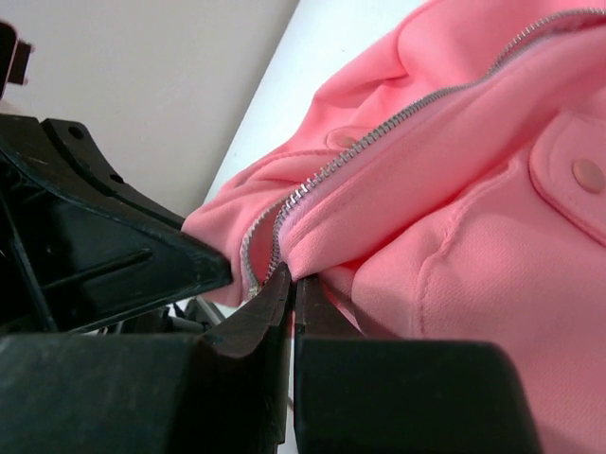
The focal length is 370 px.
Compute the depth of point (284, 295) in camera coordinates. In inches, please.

4.2

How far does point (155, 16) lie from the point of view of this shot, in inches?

26.7

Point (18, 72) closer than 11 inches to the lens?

Yes

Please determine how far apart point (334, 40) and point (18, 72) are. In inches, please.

19.9

